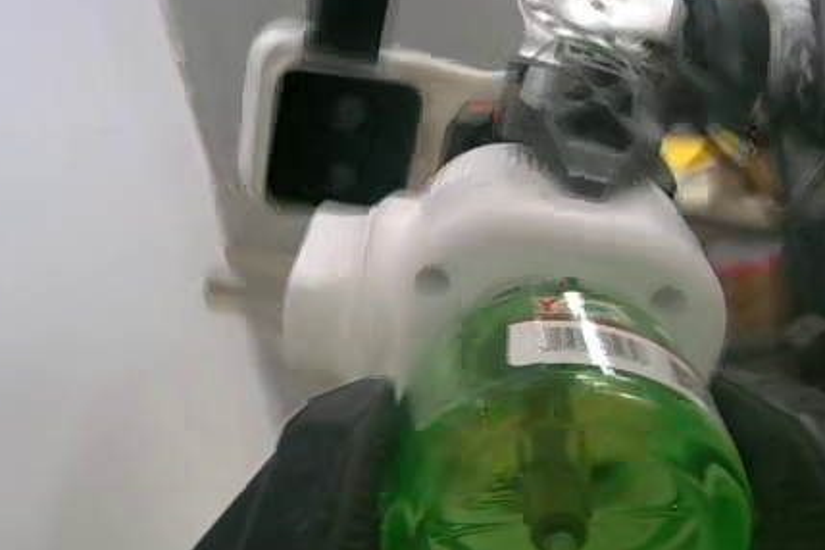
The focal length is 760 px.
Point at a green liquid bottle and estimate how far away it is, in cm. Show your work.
Position in the image: (572, 510)
Edge pixels: (400, 450), (751, 511)
Apparent size = sqrt((751 - 400)^2 + (511 - 450)^2) = 356 px
Physical size ≈ 3.9 cm
Depth = focal length * physical size / apparent size = 760 * 3.9 / 356 = 8.3 cm
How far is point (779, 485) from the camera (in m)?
0.077
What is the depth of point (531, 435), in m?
0.088
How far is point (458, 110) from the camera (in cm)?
20.3
